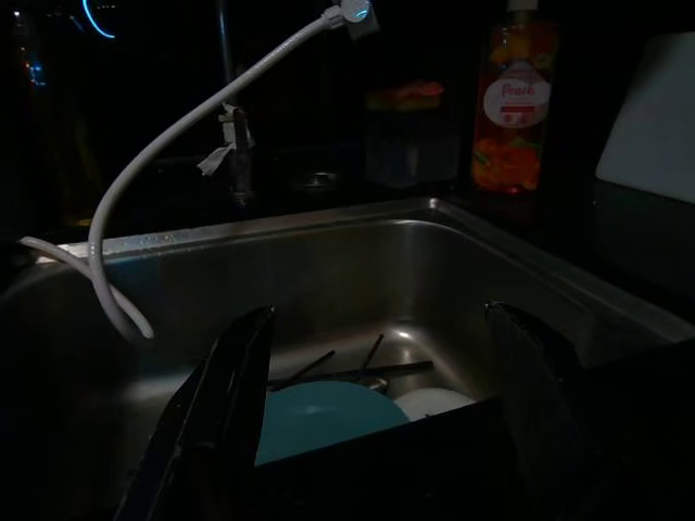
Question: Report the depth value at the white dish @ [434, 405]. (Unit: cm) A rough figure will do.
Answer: Close to 48 centimetres.

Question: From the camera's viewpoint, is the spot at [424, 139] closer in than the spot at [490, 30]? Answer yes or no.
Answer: No

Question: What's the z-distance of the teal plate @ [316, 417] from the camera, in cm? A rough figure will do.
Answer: I'd estimate 49 centimetres.

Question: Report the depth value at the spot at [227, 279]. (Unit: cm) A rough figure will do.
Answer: Maybe 56 centimetres.

